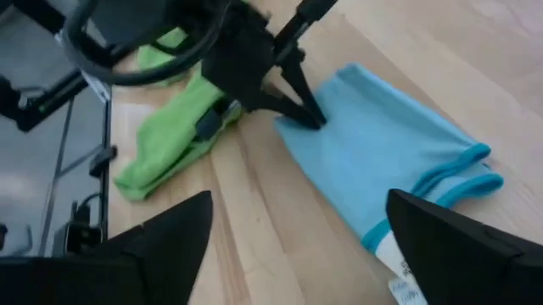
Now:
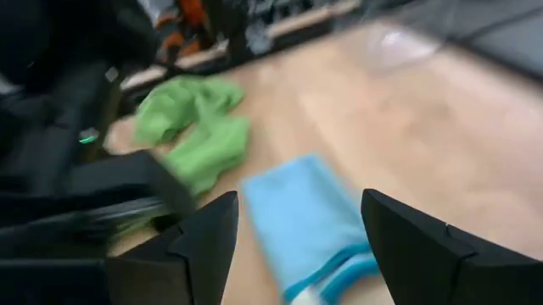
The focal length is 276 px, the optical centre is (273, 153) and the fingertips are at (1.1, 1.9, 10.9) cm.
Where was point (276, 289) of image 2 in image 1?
[353, 237]
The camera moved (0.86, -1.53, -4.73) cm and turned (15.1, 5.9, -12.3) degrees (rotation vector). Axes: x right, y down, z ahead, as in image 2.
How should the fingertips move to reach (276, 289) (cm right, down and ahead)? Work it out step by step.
Match in image 1: (353, 237)
Lens distortion: too large to triangulate
Depth by eye ≈ 28.0 cm
Right of the camera = (x − centre x) × depth / focal length = (276 − 273) × 28.0 / 276 = 0.3 cm
Down from the camera = (y − centre y) × depth / focal length = (289 − 153) × 28.0 / 276 = 13.8 cm
From the fingertips = (right, down, depth) − fingertips = (0.3, 13.8, 28.0) − (1.1, 1.9, 10.9) = (-0.8, 11.9, 17.1) cm
Would closing now pinch that exact spot? no
